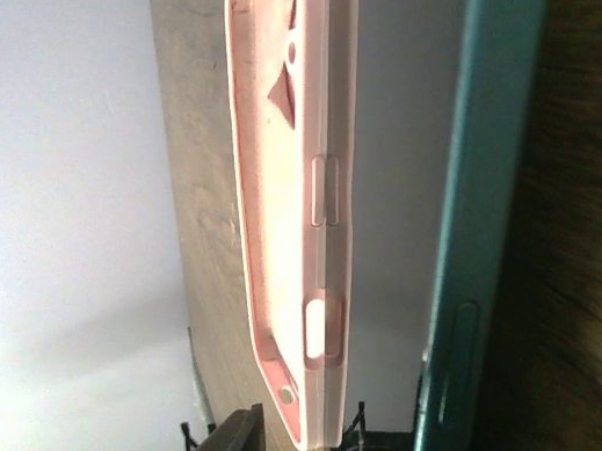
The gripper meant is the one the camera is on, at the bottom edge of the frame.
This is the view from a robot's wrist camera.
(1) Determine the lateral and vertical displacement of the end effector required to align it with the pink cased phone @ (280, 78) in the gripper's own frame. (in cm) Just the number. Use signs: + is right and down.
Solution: [-2.2, -6.8]
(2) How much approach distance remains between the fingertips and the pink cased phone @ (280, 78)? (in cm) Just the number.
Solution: 7.7
